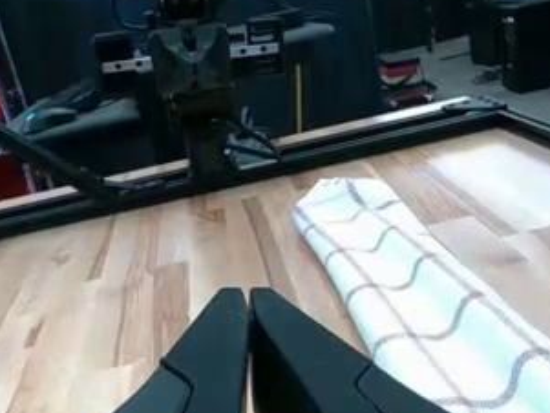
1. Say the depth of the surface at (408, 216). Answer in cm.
Roughly 56.3 centimetres from the viewpoint.
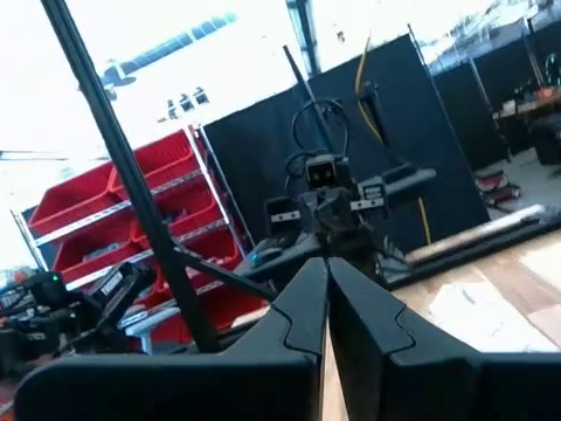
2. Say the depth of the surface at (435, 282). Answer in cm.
Roughly 69.4 centimetres from the viewpoint.
